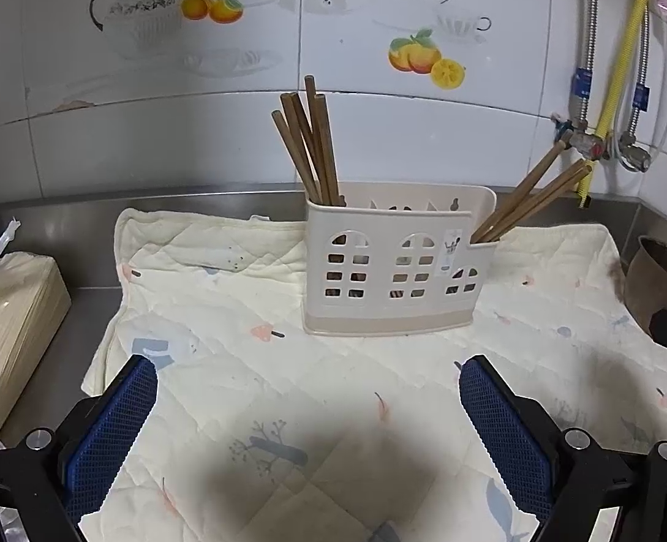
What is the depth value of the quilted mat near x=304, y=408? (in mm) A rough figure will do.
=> Roughly 303mm.
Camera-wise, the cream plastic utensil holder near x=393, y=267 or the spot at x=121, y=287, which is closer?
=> The cream plastic utensil holder near x=393, y=267.
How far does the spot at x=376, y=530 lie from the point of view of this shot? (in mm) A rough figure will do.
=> Roughly 215mm.
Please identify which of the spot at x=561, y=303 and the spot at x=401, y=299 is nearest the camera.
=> The spot at x=401, y=299.
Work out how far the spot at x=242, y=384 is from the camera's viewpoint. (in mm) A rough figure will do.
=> Roughly 317mm.
